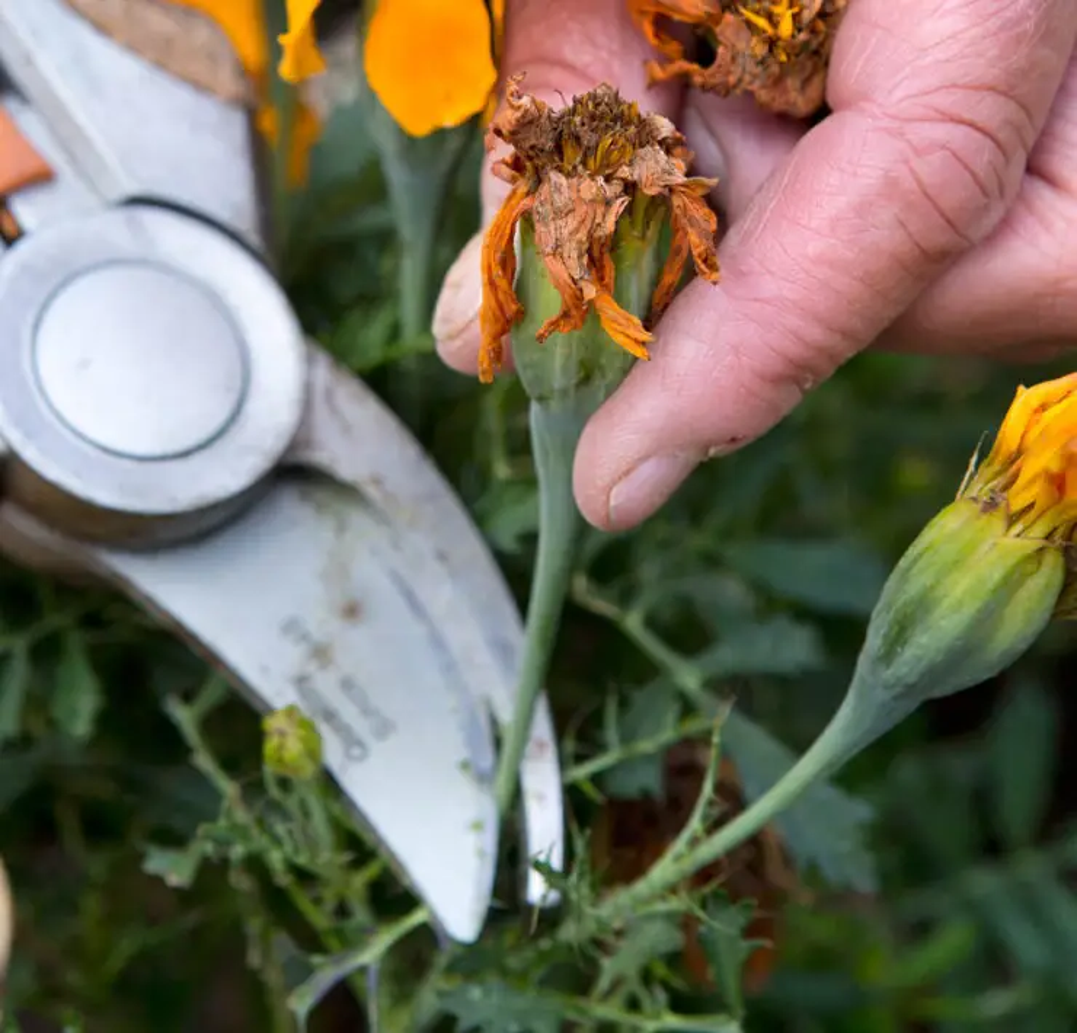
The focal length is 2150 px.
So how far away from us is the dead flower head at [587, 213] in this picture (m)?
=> Roughly 0.176 meters.
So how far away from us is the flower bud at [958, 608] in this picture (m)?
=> Roughly 0.183 meters.
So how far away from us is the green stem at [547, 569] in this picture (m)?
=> Roughly 0.197 meters.
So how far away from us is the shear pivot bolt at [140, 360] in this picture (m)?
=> Roughly 0.221 meters.
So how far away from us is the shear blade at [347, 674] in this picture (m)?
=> Roughly 0.221 meters.
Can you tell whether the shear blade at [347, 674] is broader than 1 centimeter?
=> yes
